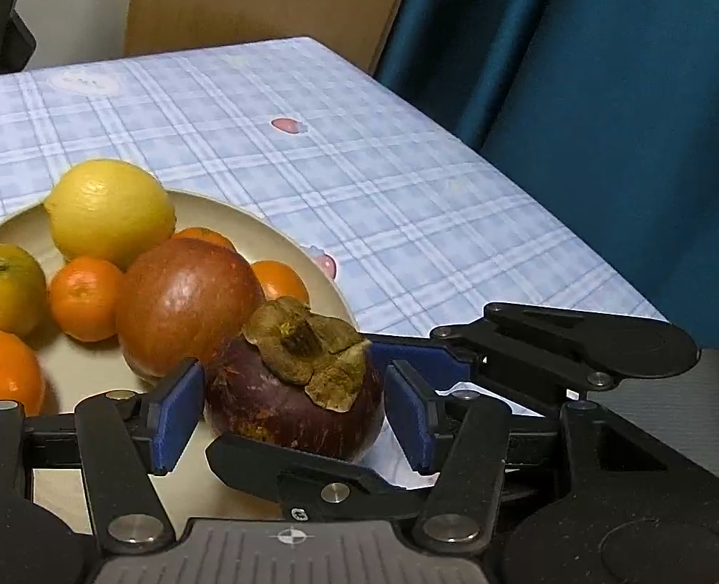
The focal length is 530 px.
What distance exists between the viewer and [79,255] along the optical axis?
18.9cm

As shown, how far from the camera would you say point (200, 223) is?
25.4 centimetres

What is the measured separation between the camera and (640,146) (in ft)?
1.309

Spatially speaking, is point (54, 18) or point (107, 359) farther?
point (54, 18)

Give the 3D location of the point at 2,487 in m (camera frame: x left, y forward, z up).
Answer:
(0.050, 0.060, -0.030)

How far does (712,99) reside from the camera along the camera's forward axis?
0.343 m

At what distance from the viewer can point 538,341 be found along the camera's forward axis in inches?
7.33

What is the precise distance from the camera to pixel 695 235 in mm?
401

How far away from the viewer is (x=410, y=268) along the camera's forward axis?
0.995 ft

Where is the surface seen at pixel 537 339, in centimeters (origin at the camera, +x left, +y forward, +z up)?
(-6.5, 18.6, -1.8)

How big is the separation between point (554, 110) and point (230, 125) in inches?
11.31

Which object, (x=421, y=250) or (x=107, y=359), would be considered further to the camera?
(x=421, y=250)

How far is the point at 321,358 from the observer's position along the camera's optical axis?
13.4cm

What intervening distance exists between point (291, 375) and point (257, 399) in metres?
0.010

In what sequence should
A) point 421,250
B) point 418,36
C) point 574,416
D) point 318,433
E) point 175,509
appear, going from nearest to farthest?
1. point 574,416
2. point 318,433
3. point 175,509
4. point 421,250
5. point 418,36

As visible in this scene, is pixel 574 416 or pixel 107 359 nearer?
pixel 574 416

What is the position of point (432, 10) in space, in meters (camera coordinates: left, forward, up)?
(-0.085, 0.509, 0.298)

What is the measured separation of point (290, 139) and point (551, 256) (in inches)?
8.03

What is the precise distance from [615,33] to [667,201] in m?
0.150

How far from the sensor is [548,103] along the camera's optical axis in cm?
44.1

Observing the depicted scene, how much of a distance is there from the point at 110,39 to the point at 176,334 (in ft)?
3.520

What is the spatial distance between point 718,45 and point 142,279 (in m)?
0.437

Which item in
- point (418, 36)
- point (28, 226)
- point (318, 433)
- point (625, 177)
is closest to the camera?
point (318, 433)
